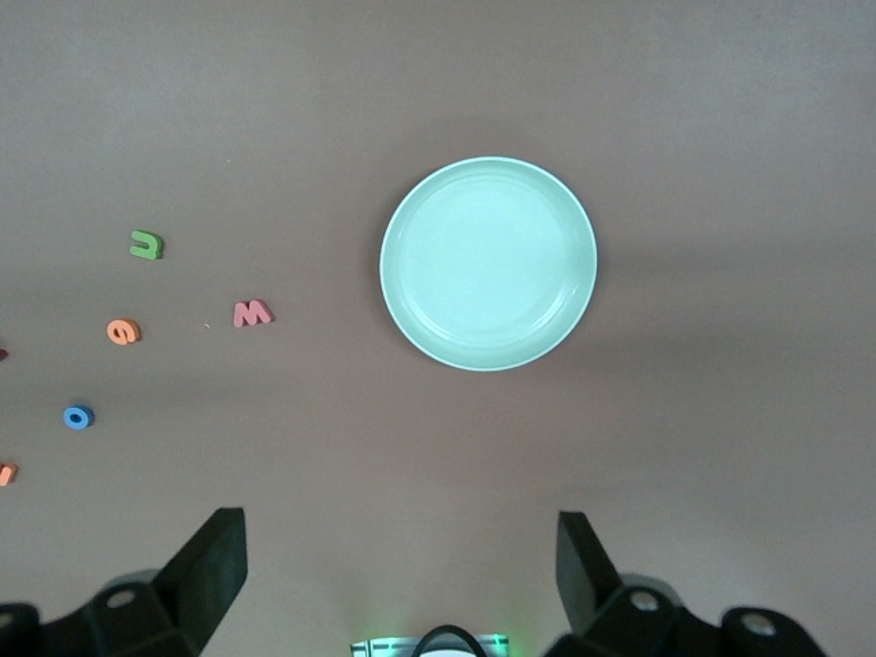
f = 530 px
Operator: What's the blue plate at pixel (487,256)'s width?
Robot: It measures about 19.6 cm.
